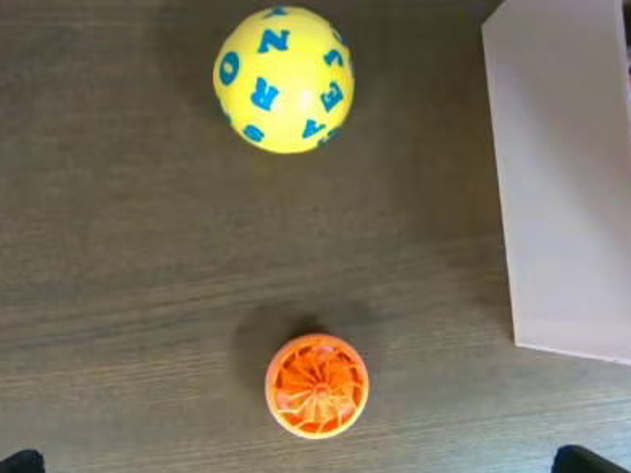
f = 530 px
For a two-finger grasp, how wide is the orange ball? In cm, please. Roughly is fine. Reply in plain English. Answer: 5 cm wide.
